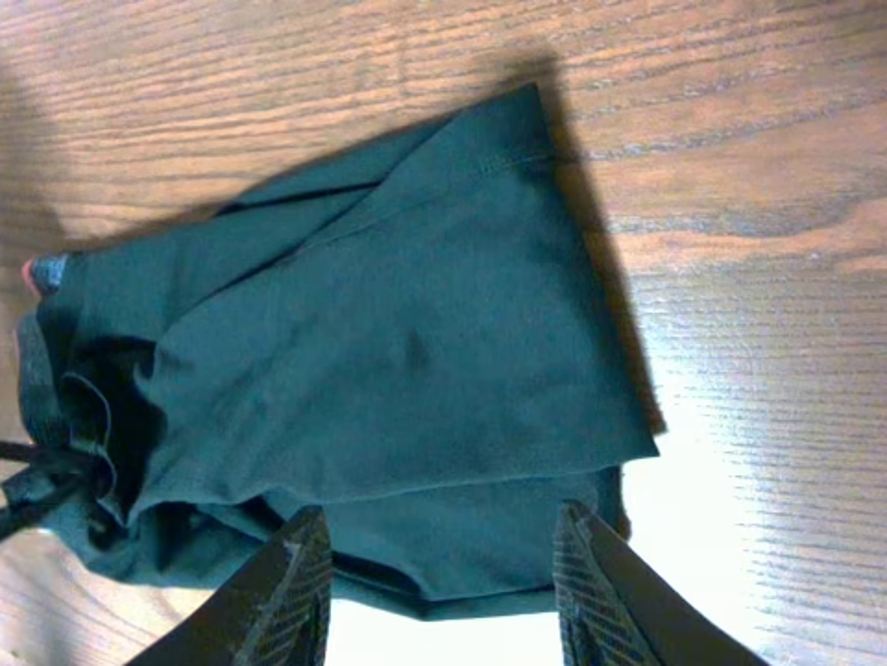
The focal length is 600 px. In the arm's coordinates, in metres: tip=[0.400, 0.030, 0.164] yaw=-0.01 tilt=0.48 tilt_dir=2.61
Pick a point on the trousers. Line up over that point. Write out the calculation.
Trousers: at (370, 352)
Where the gripper would land: (609, 346)
Offset right in the picture: about -0.110 m
Offset up in the picture: about -0.013 m
Picture right, in the arm's axes = (cos(yaw), sin(yaw)) = (cos(-0.01), sin(-0.01)) = (1.000, -0.010)
Picture up, in the arm's axes = (-sin(yaw), cos(yaw)) = (0.010, 1.000)
Move = offset right * picture right + offset up * picture up = -0.110 * (1.000, -0.010) + (-0.013) * (0.010, 1.000) = (-0.110, -0.012) m
Target = tip + move = (0.400, 0.030) + (-0.110, -0.012) = (0.290, 0.018) m
Length of the move = sqrt((-0.110)^2 + (-0.012)^2) = 0.111 m
Lined up to begin with (within 0.02 m)? 0.111 >= 0.02, so no
